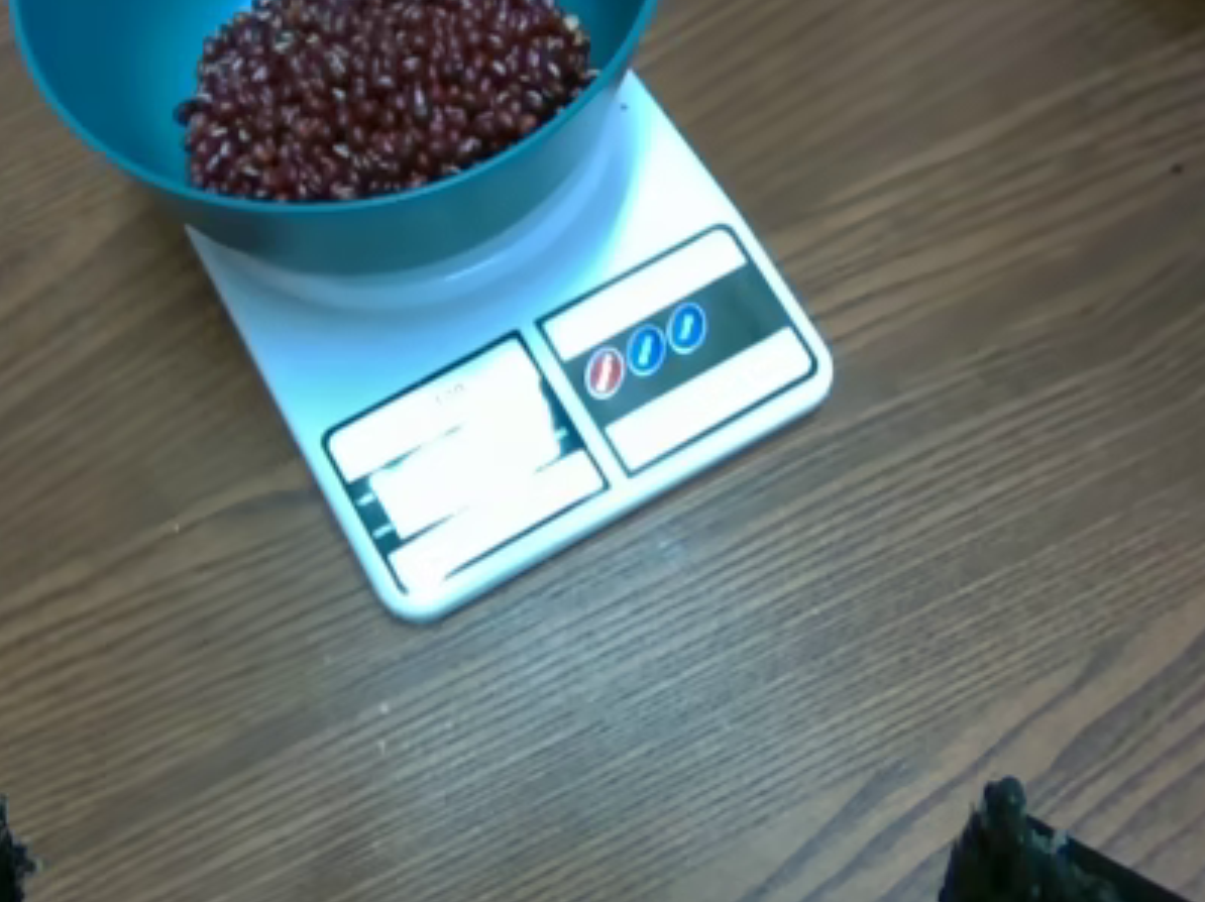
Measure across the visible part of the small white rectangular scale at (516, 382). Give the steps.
Real span ≈ 15.1 cm
Edges: (293, 437), (730, 206)
Span in pixels = √((730 − 293)² + (437 − 206)²) = 494 px
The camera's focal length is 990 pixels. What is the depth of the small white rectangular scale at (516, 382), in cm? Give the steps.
Depth = focal length × real span ÷ span in pixels = 990 × 15.1 ÷ 494 = 30.3 cm
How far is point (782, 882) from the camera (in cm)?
26.5
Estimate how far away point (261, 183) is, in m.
0.279
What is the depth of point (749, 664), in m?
0.283
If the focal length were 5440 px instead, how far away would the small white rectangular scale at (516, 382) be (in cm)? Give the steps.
Depth = focal length × real span ÷ span in pixels = 5440 × 15.1 ÷ 494 = 166.3 cm
